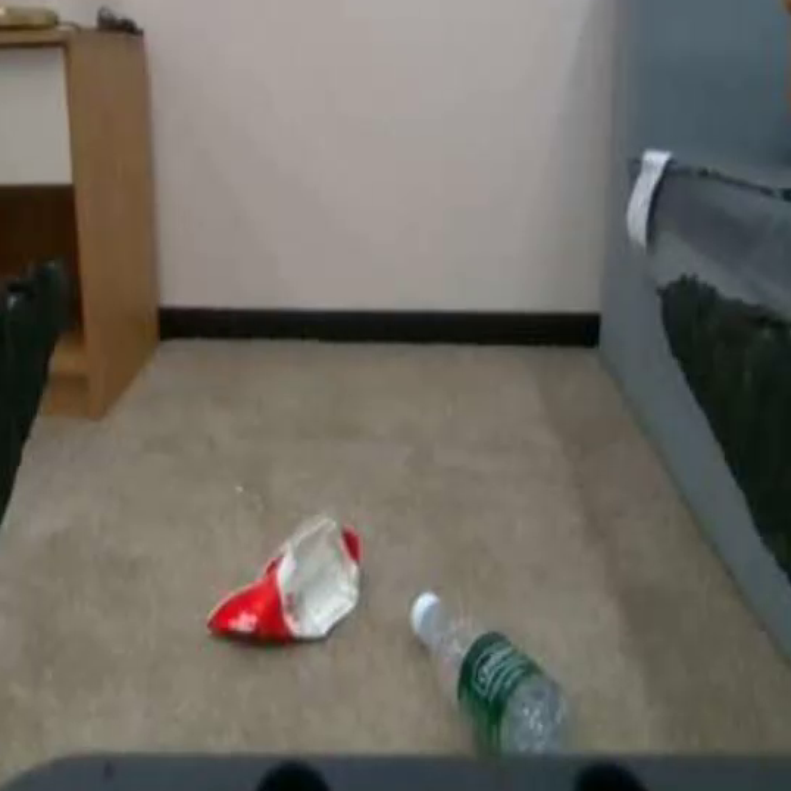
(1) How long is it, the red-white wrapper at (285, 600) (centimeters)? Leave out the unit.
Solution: 14.3
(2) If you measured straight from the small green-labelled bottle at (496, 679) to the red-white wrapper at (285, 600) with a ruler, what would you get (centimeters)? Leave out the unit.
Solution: 21.3
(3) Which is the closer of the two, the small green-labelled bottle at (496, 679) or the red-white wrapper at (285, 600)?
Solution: small green-labelled bottle
